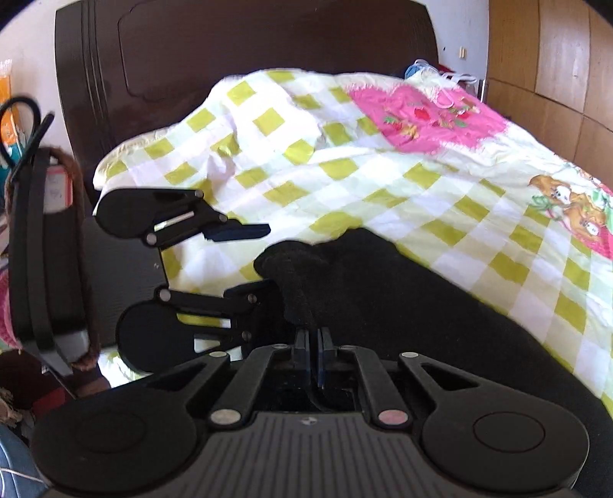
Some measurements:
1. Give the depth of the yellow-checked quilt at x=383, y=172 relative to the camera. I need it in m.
0.466 meters
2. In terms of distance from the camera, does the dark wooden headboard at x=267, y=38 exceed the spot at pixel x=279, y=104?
yes
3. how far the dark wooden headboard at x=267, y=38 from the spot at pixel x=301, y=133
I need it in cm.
44.7 centimeters
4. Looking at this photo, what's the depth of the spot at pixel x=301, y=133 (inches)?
20.5 inches
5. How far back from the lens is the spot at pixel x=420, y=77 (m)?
0.919 meters
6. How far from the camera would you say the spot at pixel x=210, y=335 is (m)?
0.154 meters
